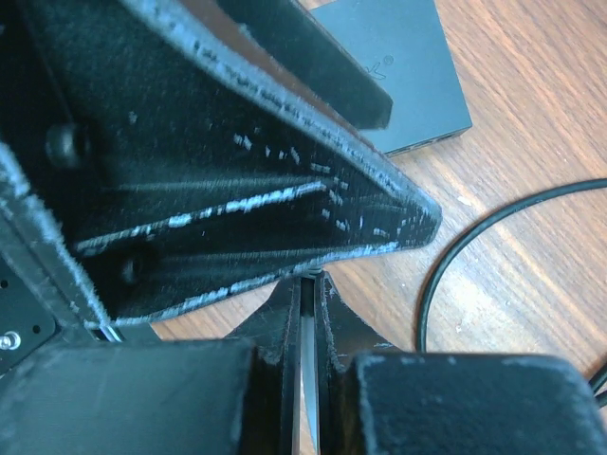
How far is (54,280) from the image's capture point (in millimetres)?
67

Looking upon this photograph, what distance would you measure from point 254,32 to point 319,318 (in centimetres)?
8.8

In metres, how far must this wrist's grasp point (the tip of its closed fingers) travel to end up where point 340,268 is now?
0.108

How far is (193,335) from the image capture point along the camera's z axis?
0.870 feet

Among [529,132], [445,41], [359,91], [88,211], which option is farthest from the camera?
[529,132]

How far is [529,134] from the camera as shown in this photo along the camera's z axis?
24.3 cm

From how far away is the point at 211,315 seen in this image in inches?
10.37

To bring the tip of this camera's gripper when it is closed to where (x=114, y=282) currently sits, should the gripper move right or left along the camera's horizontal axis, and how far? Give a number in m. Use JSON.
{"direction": "left", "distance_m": 0.039}

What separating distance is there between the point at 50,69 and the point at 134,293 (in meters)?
0.046

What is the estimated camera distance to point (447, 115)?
0.223 m

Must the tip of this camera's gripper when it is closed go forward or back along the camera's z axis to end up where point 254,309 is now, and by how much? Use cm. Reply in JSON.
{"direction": "forward", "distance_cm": 11.1}

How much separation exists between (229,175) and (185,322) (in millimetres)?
219

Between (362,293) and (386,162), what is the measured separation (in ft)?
0.611

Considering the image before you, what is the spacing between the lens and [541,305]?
0.802ft

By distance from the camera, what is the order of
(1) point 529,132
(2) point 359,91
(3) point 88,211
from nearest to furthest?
1. (3) point 88,211
2. (2) point 359,91
3. (1) point 529,132

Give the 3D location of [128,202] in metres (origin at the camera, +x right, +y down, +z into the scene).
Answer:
(-0.034, -0.006, 0.070)

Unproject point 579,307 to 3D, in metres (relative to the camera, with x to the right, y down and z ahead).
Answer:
(0.176, 0.049, 0.242)

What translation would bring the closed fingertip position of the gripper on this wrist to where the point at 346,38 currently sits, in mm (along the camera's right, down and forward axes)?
(23, -137, 78)

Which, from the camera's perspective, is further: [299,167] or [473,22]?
[473,22]

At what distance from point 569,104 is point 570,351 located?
0.531ft

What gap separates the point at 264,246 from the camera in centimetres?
8.9

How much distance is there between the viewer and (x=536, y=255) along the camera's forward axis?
0.244m

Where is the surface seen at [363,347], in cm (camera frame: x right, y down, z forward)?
(1.1, 2.4, 7.9)

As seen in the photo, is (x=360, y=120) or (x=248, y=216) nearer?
(x=248, y=216)

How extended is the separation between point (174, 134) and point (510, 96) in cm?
24.7

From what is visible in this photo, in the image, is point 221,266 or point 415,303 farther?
point 415,303

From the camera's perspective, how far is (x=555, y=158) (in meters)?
0.242
